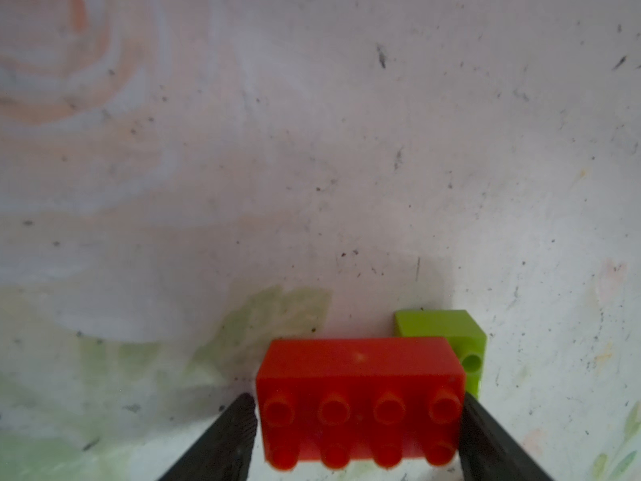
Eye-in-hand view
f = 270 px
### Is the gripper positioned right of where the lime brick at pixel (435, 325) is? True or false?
false

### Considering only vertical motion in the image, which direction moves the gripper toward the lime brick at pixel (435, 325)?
up

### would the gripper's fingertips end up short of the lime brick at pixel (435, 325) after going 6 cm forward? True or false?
false

